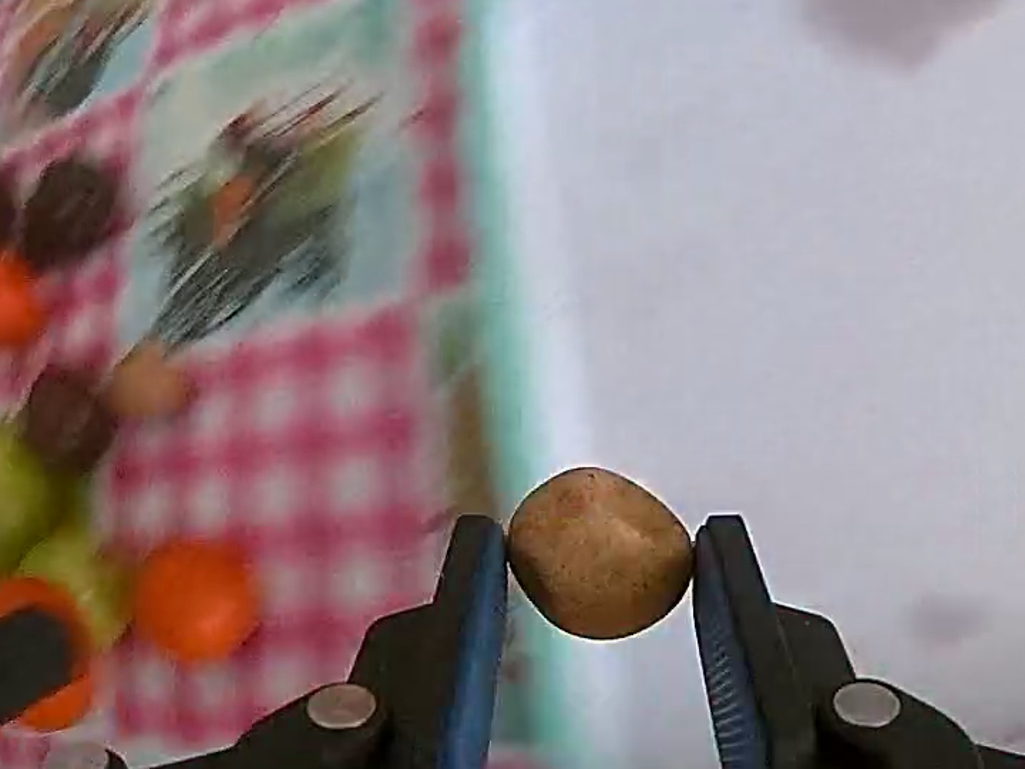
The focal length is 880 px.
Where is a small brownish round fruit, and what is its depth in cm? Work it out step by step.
Pixel: (597, 550)
Edges: (533, 489), (661, 617)
Apparent size = √((661 - 533)² + (617 - 489)²) = 181 px
Real size ≈ 2.5 cm
Depth = focal length × real size / apparent size = 880 × 2.5 / 181 = 12.2 cm
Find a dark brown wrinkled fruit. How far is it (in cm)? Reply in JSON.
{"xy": [67, 422], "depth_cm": 23.8}
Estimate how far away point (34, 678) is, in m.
0.122
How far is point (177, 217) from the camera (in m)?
0.283
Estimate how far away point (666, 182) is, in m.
0.224
